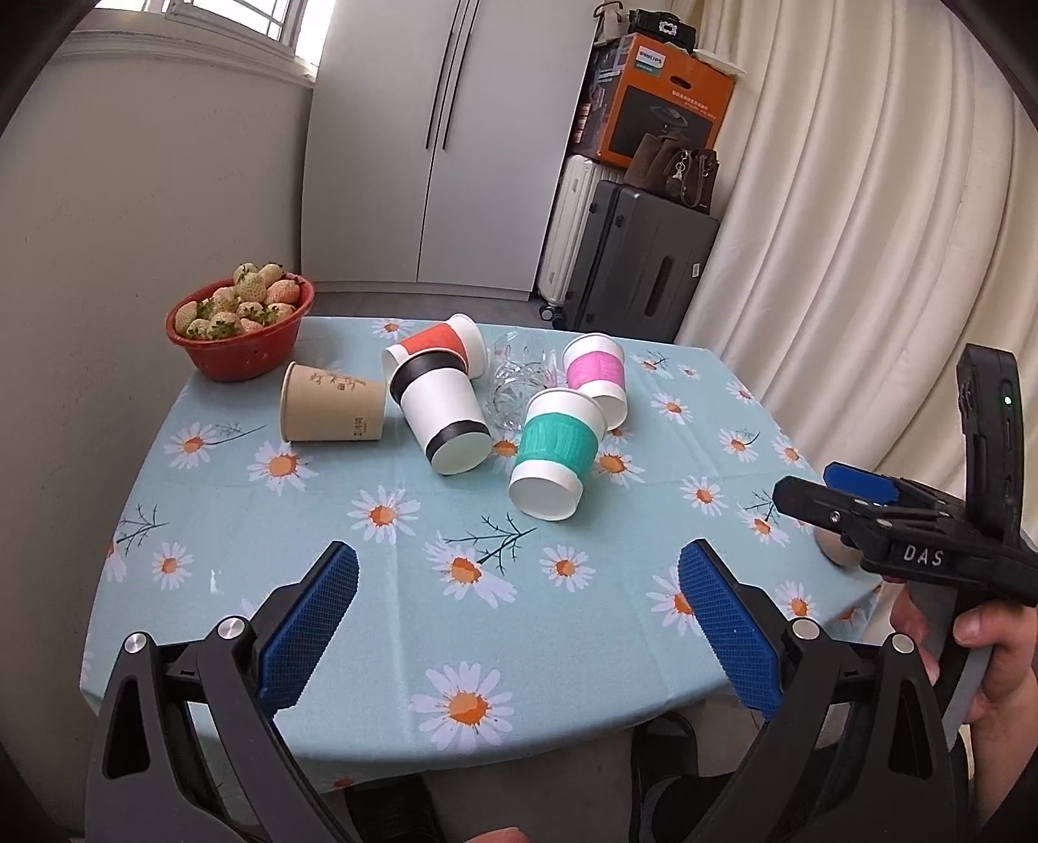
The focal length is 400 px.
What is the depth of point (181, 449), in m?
0.275
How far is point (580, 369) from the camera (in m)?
0.413
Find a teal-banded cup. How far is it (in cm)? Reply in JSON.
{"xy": [564, 428], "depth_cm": 31.1}
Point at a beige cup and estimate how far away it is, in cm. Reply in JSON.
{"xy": [322, 405], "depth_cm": 29.2}
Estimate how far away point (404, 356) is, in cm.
36.1
